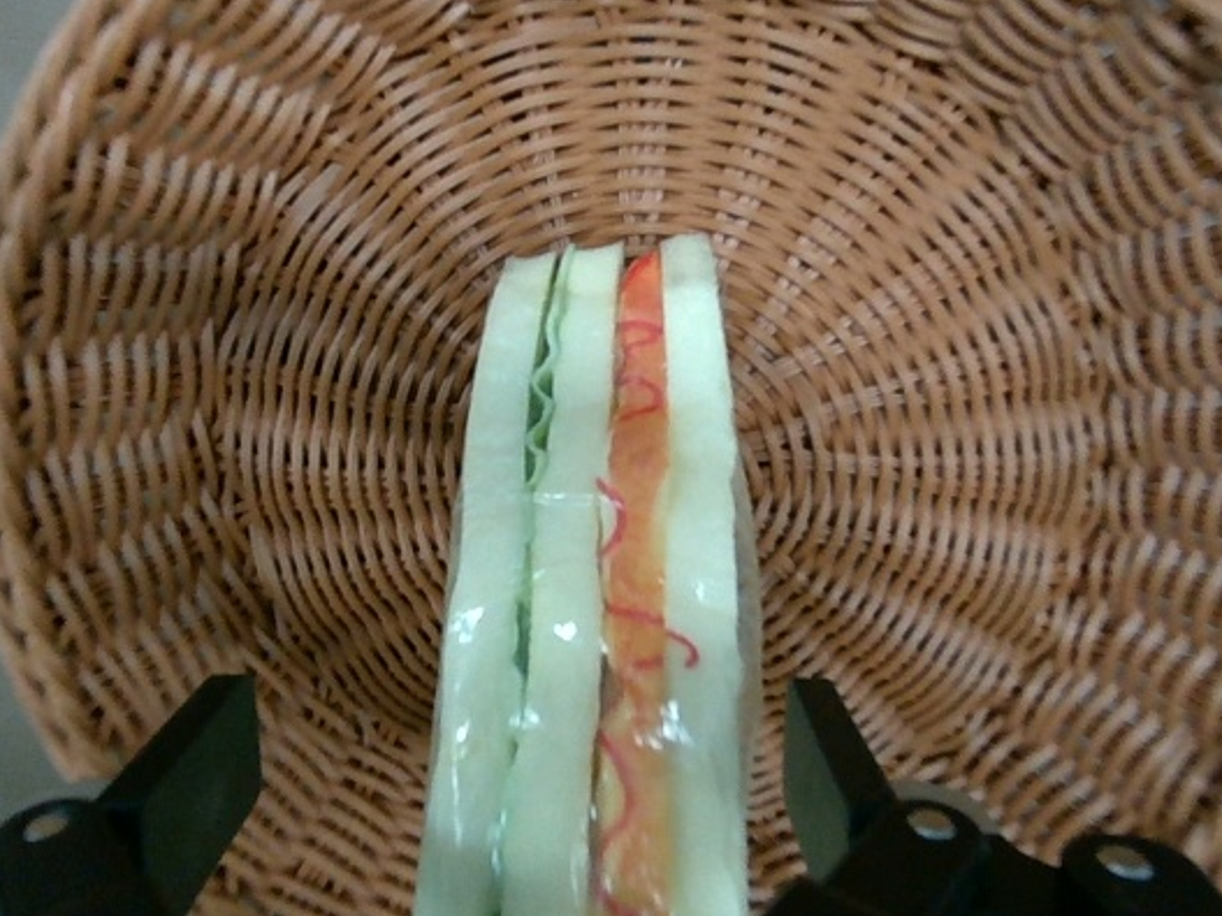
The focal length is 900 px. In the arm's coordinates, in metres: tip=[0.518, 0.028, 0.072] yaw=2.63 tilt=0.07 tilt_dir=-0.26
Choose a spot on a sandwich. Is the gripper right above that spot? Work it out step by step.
Sandwich: pixel (594, 624)
Spot straight below the gripper: (528, 691)
Error right in the image ≈ 0.013 m
Error up in the image ≈ 0.019 m
Image right, in the arm's axes = (cos(yaw), sin(yaw)) = (cos(2.63), sin(2.63)) = (-0.872, 0.490)
Image up, in the arm's axes = (-sin(yaw), cos(yaw)) = (-0.490, -0.872)
Move = error right × image right + error up × image up = 0.013 × (-0.872, 0.490) + 0.019 × (-0.490, -0.872) = (-0.021, -0.010) m
Goal = tip + move = (0.518, 0.028) + (-0.021, -0.010) = (0.497, 0.018) m
Distance to move = √((-0.021)² + (-0.010)²) = 0.023 m
Lined up (within 0.02 m)? 0.023 ≥ 0.02, so no
